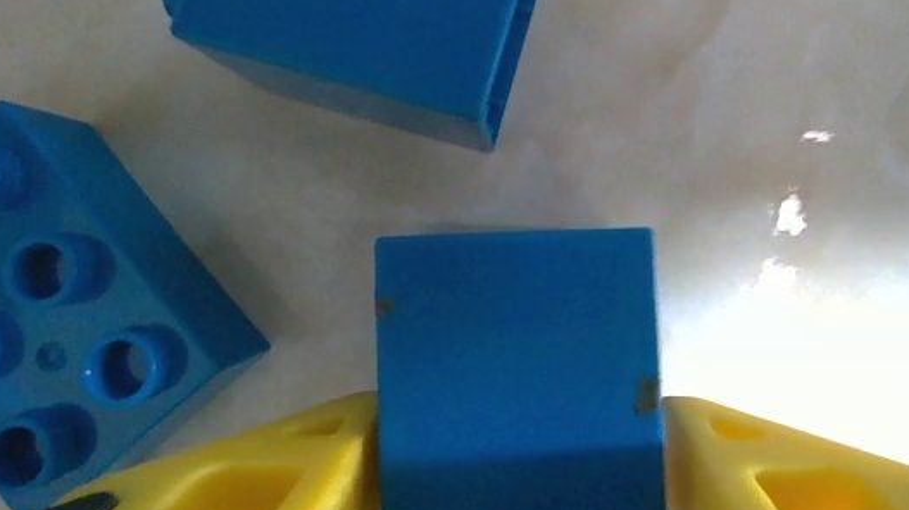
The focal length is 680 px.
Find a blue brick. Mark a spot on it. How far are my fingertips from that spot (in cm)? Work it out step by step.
Where the fingertips would meet: at (527, 428), depth ≈ 9.4 cm
Blue brick: at (523, 426), depth ≈ 7.7 cm
Ahead = object depth − fingertip depth = 7.7 − 9.4 = -1.7 cm
Right of the fingertips ≈ -0.1 cm
Down from the fingertips ≈ -0.6 cm
Distance = √(ahead² + right² + down²) = √((-1.7)² + (-0.1)² + (-0.6)²) = 1.8 cm
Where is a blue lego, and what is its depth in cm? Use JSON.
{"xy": [112, 335], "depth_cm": 8.5}
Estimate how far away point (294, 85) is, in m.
0.093
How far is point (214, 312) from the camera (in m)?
0.099
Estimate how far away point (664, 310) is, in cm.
10.7
